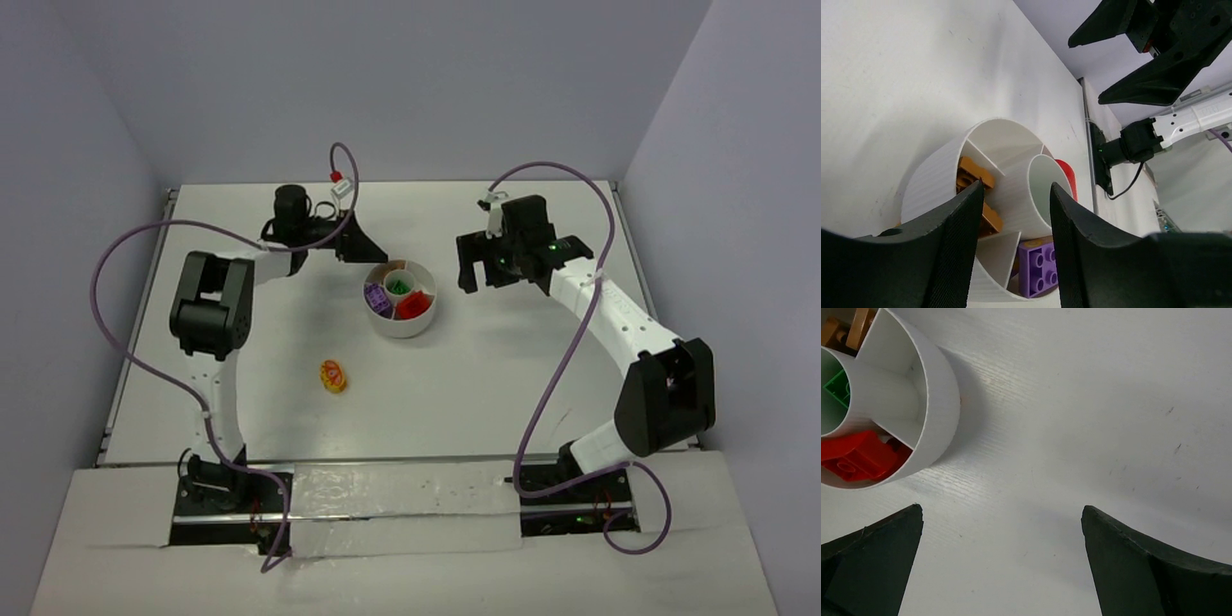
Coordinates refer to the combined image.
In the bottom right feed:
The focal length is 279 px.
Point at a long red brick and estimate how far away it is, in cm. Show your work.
Position in the image: (849, 457)
Opposite edges: (822, 466), (892, 450)
Apparent size = √((892 - 822)² + (466 - 450)²) = 72 px
Actual size ≈ 5.4 cm
Distance from the camera = focal length × actual size / apparent size = 279 × 5.4 / 72 = 20.9 cm
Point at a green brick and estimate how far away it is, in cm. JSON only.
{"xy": [839, 386], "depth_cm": 22.0}
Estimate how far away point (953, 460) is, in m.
0.30
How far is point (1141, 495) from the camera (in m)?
0.28
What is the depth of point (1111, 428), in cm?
27.1
